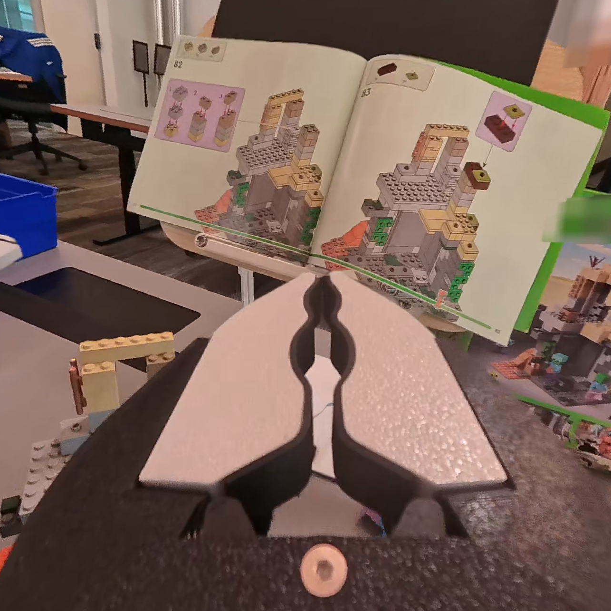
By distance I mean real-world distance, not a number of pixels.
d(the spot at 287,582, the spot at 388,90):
324 millimeters
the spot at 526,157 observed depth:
277 millimeters
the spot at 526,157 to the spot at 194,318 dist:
440 millimeters
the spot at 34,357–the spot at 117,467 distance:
463 millimeters
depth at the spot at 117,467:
68 millimeters
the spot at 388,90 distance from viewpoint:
292 millimeters
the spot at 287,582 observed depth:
49 millimeters
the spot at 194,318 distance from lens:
549 millimeters
